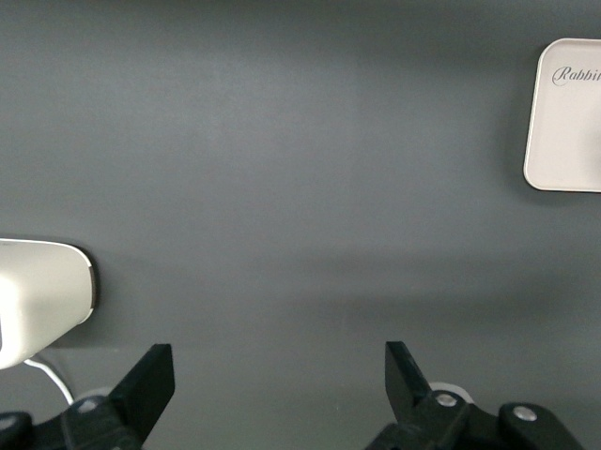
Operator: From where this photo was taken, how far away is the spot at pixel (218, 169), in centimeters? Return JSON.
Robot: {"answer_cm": 56.4}
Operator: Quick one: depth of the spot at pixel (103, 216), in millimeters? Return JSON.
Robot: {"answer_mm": 573}
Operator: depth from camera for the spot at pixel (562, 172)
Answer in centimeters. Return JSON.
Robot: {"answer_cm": 57.0}
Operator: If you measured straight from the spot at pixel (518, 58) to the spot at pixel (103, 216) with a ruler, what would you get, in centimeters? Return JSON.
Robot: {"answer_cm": 68.4}
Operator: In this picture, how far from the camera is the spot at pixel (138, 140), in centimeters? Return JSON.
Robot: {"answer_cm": 55.4}
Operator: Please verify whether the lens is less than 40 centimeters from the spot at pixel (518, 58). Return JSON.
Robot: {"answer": false}
